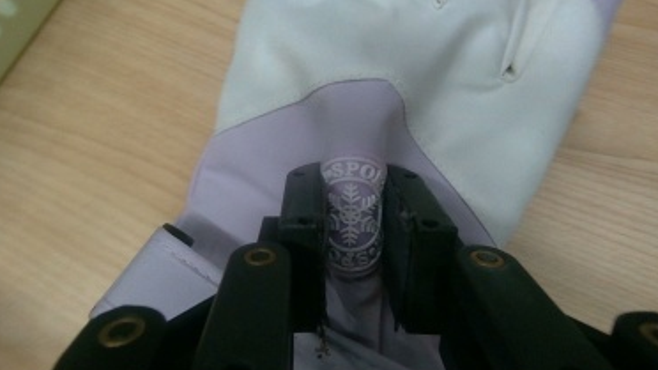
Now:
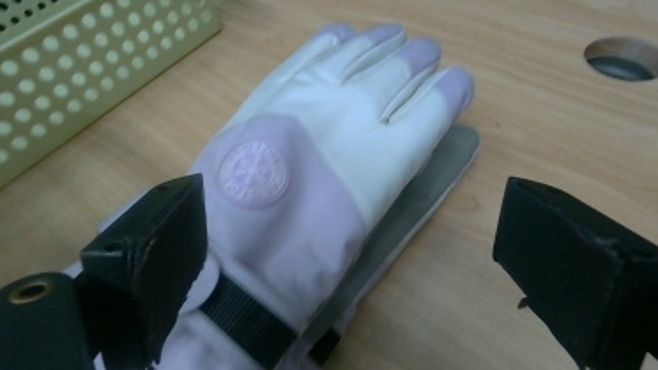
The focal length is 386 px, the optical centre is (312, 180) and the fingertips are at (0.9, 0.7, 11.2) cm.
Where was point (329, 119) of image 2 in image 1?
[433, 74]
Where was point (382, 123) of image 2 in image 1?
[506, 73]
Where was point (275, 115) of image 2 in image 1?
[354, 82]
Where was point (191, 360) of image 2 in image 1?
out of view
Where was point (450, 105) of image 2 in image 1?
[604, 15]
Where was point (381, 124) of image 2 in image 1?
[504, 77]
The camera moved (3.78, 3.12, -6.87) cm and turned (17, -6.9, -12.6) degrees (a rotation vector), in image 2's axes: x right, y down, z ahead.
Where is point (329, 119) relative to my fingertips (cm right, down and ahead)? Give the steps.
Match in image 1: (433, 74)
Lens distortion: small
With the camera's turn undone = (433, 74) rotated by (-17, 6.9, 12.6) degrees = (491, 223)
Shift in x = 491 - 329 = 162 px
Pixels from centre = 491 - 312 = 179 px
Depth = (focal length × move right - pixels from centre × move ahead) / shift = (386 × 3.78 - 179 × (-6.87)) / 162 = (1459.08 - (-1229.73)) / 162 = 2688.81 / 162 = 16.6 cm
Right of the camera = (x - centre x) × depth / focal length = (329 - 312) × 16.6 / 386 = 0.7 cm
Down from the camera = (y - centre y) × depth / focal length = (119 - 180) × 16.6 / 386 = -2.6 cm
From the fingertips = (right, down, depth) - fingertips = (0.7, -2.6, 16.6) - (0.9, 0.7, 11.2) = (-0.2, -3.3, 5.4) cm
Between the fingers? no
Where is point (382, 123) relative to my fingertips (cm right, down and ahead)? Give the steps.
Match in image 1: (506, 73)
Lens distortion: small
With the camera's turn undone = (506, 73) rotated by (-17, 6.9, 12.6) degrees = (570, 238)
Shift in x = 570 - 382 = 188 px
Pixels from centre = 570 - 312 = 258 px
Depth = (focal length × move right - pixels from centre × move ahead) / shift = (386 × 3.78 - 258 × (-6.87)) / 188 = (1459.08 - (-1772.46)) / 188 = 3231.54 / 188 = 17.2 cm
Right of the camera = (x - centre x) × depth / focal length = (382 - 312) × 17.2 / 386 = 3.1 cm
Down from the camera = (y - centre y) × depth / focal length = (123 - 180) × 17.2 / 386 = -2.5 cm
From the fingertips = (right, down, depth) - fingertips = (3.1, -2.5, 17.2) - (0.9, 0.7, 11.2) = (2.2, -3.2, 6.0) cm
Between the fingers? no
